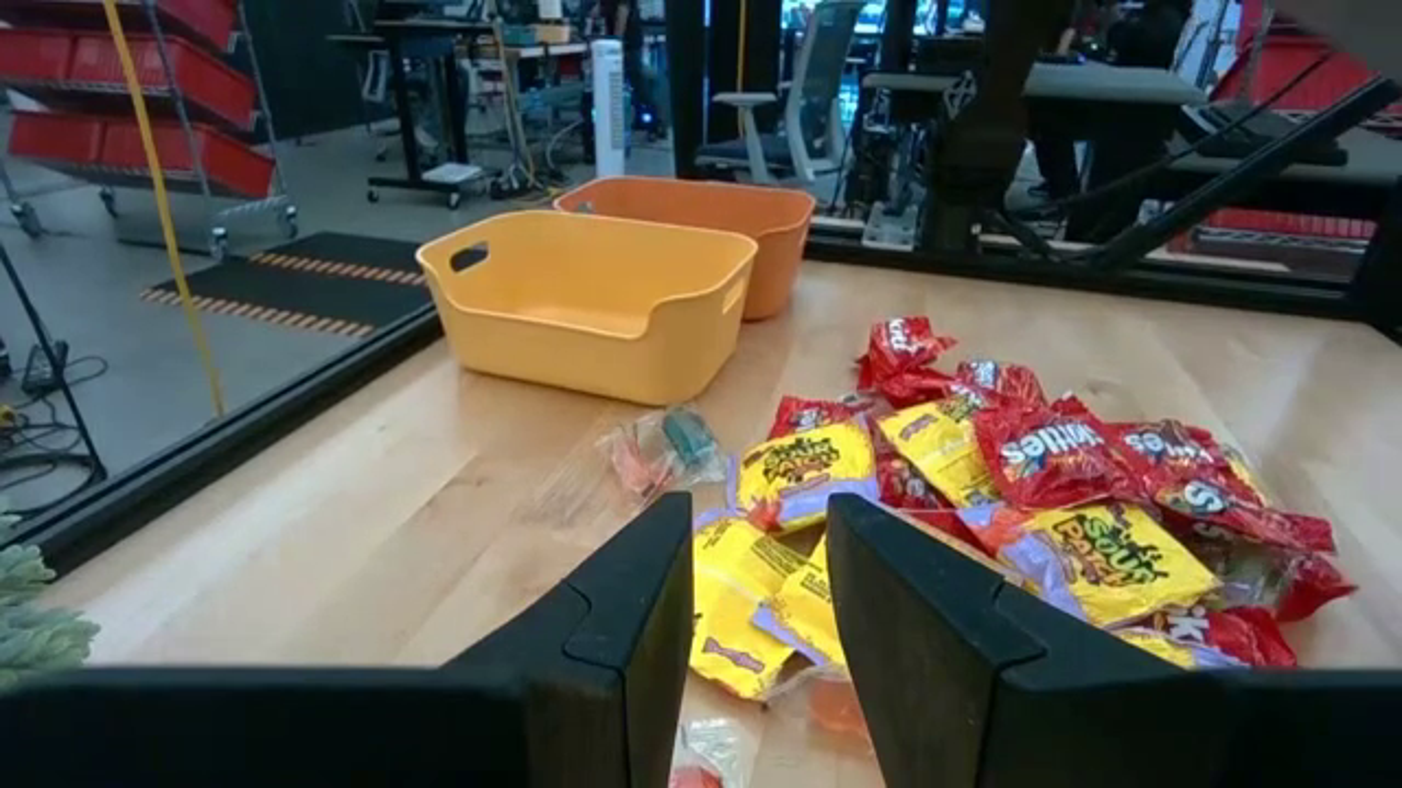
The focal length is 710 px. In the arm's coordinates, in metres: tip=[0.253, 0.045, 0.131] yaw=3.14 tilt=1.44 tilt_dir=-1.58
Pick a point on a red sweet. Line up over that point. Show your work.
Red sweet: pixel (1059, 458)
Going straight down, the gripper lands: below the picture
Offset right in the picture ≈ 0.148 m
Offset up in the picture ≈ 0.180 m
Picture right, in the arm's axes = (cos(yaw), sin(yaw)) = (cos(3.14), sin(3.14)) = (-1.000, 0.002)
Picture up, in the arm's axes = (-sin(yaw), cos(yaw)) = (-0.002, -1.000)
Move = offset right × picture right + offset up × picture up = 0.148 × (-1.000, 0.002) + 0.180 × (-0.002, -1.000) = (-0.148, -0.180) m
Goal = tip + move = (0.253, 0.045) + (-0.148, -0.180) = (0.105, -0.135) m
Distance to move = √((-0.148)² + (-0.180)²) = 0.233 m
Lined up before the move (within 0.02 m)? 0.233 ≥ 0.02, so no
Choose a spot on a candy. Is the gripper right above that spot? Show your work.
Candy: pixel (805, 467)
Going straight down, the gripper lands: below the picture
Offset right in the picture ≈ 0.039 m
Offset up in the picture ≈ 0.205 m
Picture right, in the arm's axes = (cos(yaw), sin(yaw)) = (cos(3.14), sin(3.14)) = (-1.000, 0.002)
Picture up, in the arm's axes = (-sin(yaw), cos(yaw)) = (-0.002, -1.000)
Move = offset right × picture right + offset up × picture up = 0.039 × (-1.000, 0.002) + 0.205 × (-0.002, -1.000) = (-0.039, -0.205) m
Goal = tip + move = (0.253, 0.045) + (-0.039, -0.205) = (0.214, -0.160) m
Distance to move = √((-0.039)² + (-0.205)²) = 0.209 m
Lined up (within 0.02 m)? 0.209 ≥ 0.02, so no
